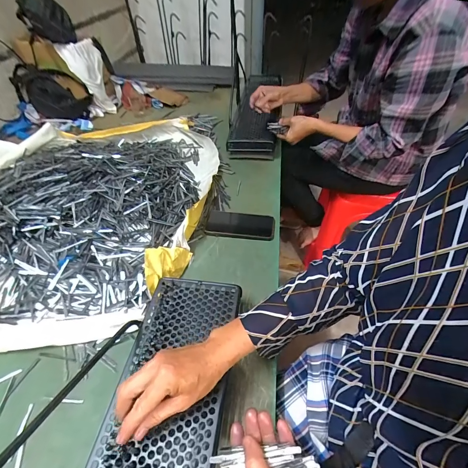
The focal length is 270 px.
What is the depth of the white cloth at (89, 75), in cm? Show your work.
Endpoints: (73, 43), (114, 113)
True size: about 32.2 cm
Apparent size = sqrt((114 - 73)^2 + (113 - 43)^2) = 81 px
Distance from the camera = focal length * true size / apparent size = 270 * 32.2 / 81 = 107.3 cm
